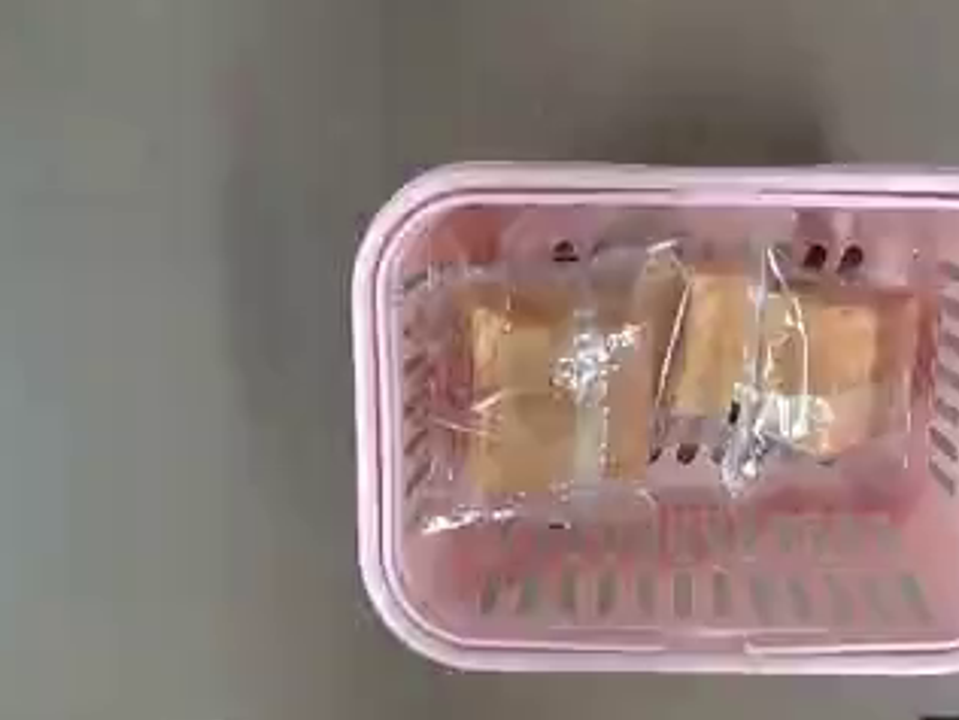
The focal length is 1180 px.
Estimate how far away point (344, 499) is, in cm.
61.0
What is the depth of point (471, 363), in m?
0.489
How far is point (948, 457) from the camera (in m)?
0.561
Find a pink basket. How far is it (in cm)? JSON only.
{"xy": [714, 657], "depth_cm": 45.7}
